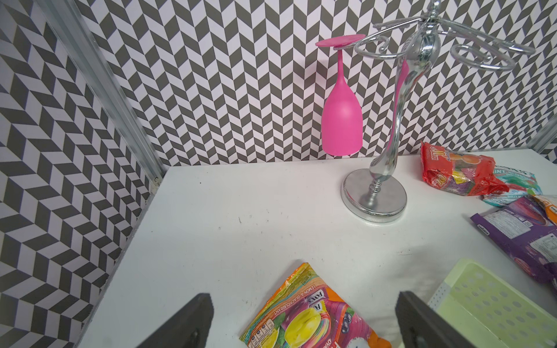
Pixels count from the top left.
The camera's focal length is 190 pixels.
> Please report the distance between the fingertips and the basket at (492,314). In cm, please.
34.7 cm
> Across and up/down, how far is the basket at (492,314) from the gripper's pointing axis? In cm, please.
right: 27.5 cm, down: 18.5 cm
